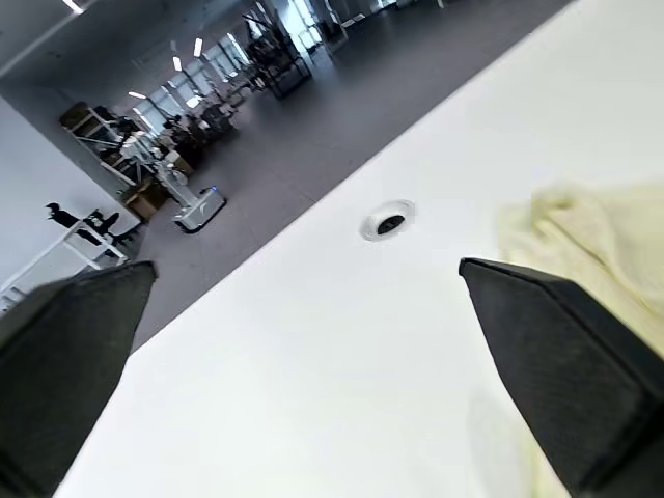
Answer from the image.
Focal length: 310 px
more distant: the grommet or the surface at (381, 314): the grommet
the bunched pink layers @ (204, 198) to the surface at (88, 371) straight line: bunched pink layers not visible
the surface at (643, 305) or the surface at (102, 375) farther away: the surface at (643, 305)
